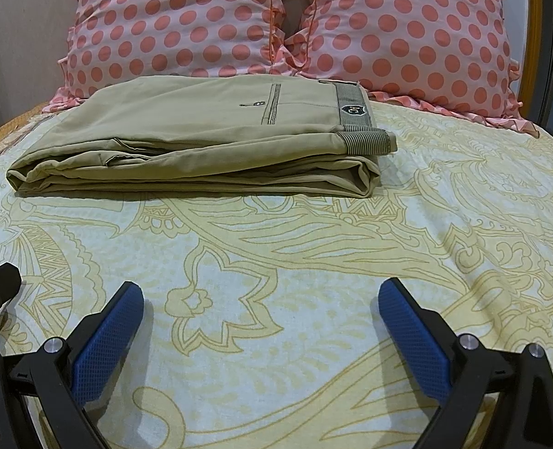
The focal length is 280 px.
In terms of distance to the camera, which is greater: point (265, 305) or point (308, 122)? Point (308, 122).
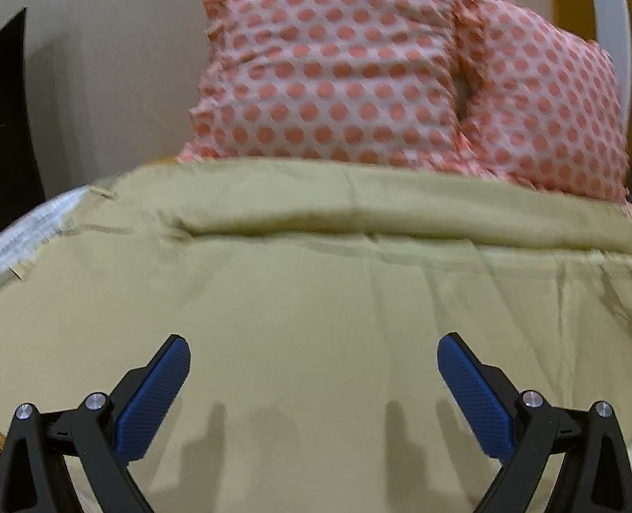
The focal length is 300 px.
In terms of distance to the camera, which is greater: point (331, 389) or point (270, 118)? Point (270, 118).
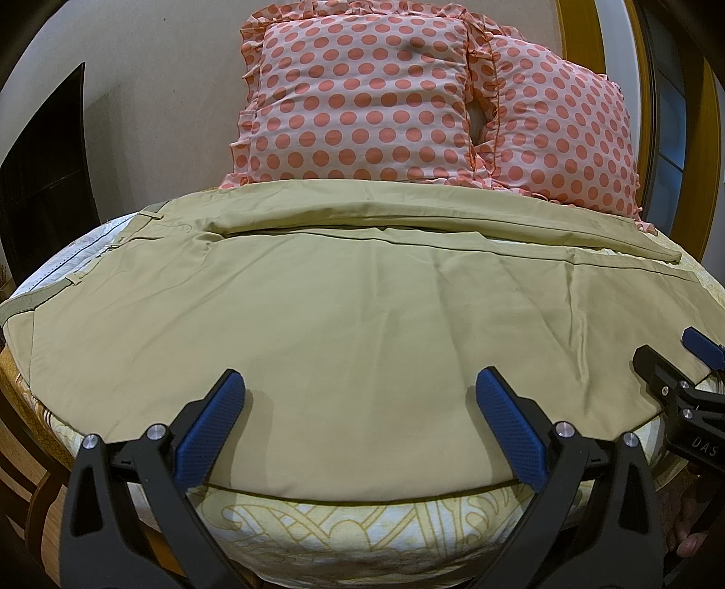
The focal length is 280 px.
In terms of distance to the camera, which is greater: point (529, 358) or point (239, 416)? Point (529, 358).
